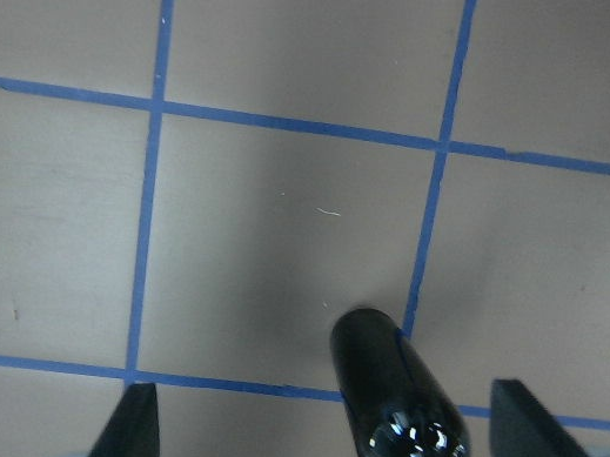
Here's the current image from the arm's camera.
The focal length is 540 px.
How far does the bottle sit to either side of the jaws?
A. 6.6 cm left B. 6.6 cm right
B
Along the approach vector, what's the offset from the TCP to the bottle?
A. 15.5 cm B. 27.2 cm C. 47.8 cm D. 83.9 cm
A
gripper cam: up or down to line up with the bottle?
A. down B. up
A
